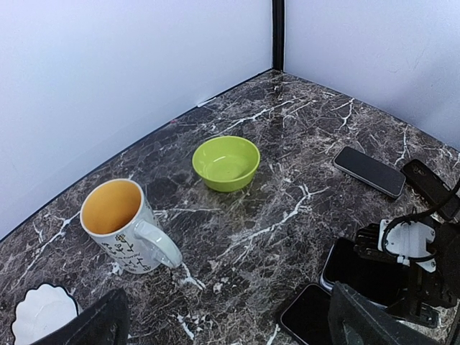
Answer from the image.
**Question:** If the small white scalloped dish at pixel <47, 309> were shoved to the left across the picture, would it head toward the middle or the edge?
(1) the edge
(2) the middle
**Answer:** (1)

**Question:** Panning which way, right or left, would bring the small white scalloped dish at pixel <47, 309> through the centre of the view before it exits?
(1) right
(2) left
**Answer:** (2)

